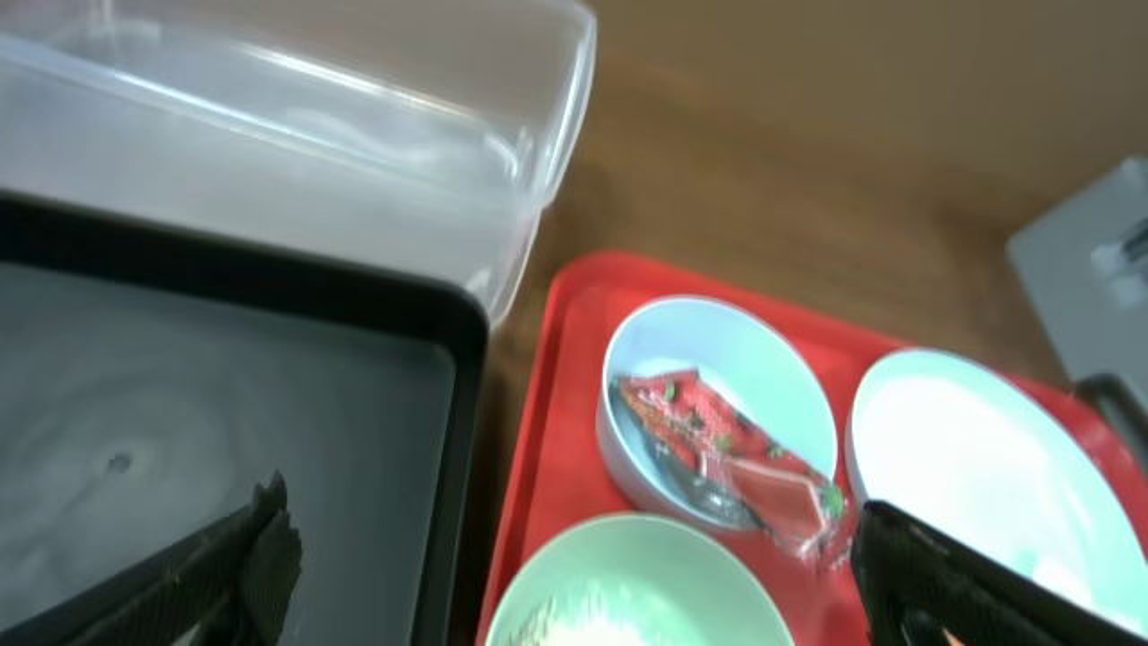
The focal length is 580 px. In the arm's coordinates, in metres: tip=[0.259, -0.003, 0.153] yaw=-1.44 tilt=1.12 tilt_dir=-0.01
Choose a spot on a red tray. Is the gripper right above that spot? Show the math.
Red tray: pixel (564, 492)
Spot straight below the gripper: below the image
Gap right in the image ≈ 0.044 m
Gap up in the image ≈ 0.074 m
Image right, in the arm's axes = (cos(yaw), sin(yaw)) = (cos(-1.44), sin(-1.44)) = (0.130, -0.991)
Image up, in the arm's axes = (-sin(yaw), cos(yaw)) = (0.991, 0.130)
Move = gap right · image right + gap up · image up = 0.044 · (0.130, -0.991) + 0.074 · (0.991, 0.130) = (0.079, -0.034) m
Target = tip + move = (0.259, -0.003) + (0.079, -0.034) = (0.338, -0.037) m
Distance to move = √(0.079² + (-0.034)²) = 0.086 m
Lined up (within 0.02 m)? 0.086 ≥ 0.02, so no
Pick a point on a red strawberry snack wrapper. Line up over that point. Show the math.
Red strawberry snack wrapper: pixel (704, 436)
Spot straight below the gripper: below the image
Gap right in the image ≈ 0.109 m
Gap up in the image ≈ 0.100 m
Image right, in the arm's axes = (cos(yaw), sin(yaw)) = (cos(-1.44), sin(-1.44)) = (0.130, -0.991)
Image up, in the arm's axes = (-sin(yaw), cos(yaw)) = (0.991, 0.130)
Move = gap right · image right + gap up · image up = 0.109 · (0.130, -0.991) + 0.100 · (0.991, 0.130) = (0.113, -0.095) m
Target = tip + move = (0.259, -0.003) + (0.113, -0.095) = (0.372, -0.098) m
Distance to move = √(0.113² + (-0.095)²) = 0.148 m
Lined up before the move (within 0.02 m)? 0.148 ≥ 0.02, so no
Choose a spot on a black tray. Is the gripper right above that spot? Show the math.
Black tray: pixel (217, 361)
Spot straight below the gripper: below the image
Gap right in the image ≈ -0.122 m
Gap up in the image ≈ 0.116 m
Image right, in the arm's axes = (cos(yaw), sin(yaw)) = (cos(-1.44), sin(-1.44)) = (0.130, -0.991)
Image up, in the arm's axes = (-sin(yaw), cos(yaw)) = (0.991, 0.130)
Move = gap right · image right + gap up · image up = -0.122 · (0.130, -0.991) + 0.116 · (0.991, 0.130) = (0.099, 0.136) m
Target = tip + move = (0.259, -0.003) + (0.099, 0.136) = (0.358, 0.133) m
Distance to move = √(0.099² + 0.136²) = 0.168 m
Lined up (within 0.02 m)? 0.168 ≥ 0.02, so no
